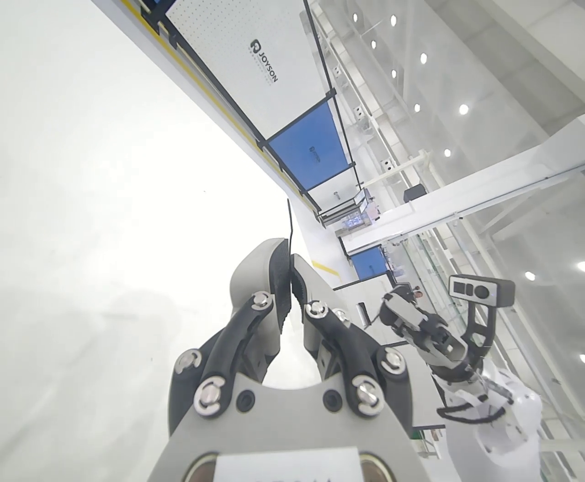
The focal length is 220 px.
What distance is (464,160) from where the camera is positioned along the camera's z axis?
14.020ft

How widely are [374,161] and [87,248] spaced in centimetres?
619.2

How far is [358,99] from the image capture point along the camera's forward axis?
535.3 cm

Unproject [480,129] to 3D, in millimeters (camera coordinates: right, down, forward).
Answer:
(3521, -2307, 3710)

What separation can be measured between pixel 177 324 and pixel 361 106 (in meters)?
6.670

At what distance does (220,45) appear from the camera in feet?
5.451

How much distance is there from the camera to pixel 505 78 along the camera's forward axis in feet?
9.967

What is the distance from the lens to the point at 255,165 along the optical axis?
0.553 meters

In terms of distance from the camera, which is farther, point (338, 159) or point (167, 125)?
point (338, 159)

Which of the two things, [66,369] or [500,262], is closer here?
[66,369]

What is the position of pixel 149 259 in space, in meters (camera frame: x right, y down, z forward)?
(-0.138, 0.005, 0.202)

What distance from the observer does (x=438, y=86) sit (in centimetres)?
415.0

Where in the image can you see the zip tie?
(289,219)

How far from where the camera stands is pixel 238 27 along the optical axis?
157.5 cm

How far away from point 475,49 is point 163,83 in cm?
545.1

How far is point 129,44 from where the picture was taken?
284 mm

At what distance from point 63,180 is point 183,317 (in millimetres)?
152

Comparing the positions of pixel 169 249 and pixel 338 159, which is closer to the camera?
pixel 169 249
